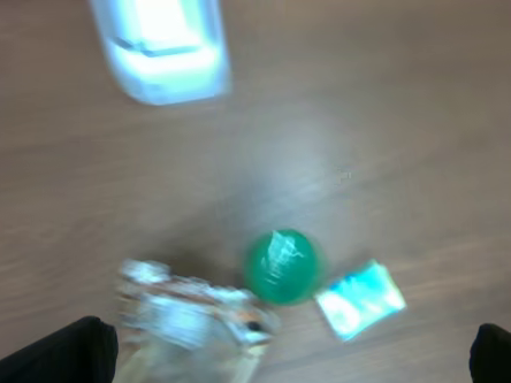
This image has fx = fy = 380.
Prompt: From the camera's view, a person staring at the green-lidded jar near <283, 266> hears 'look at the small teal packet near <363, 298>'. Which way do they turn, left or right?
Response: right

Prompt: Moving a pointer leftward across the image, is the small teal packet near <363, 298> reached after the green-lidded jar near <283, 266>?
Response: no

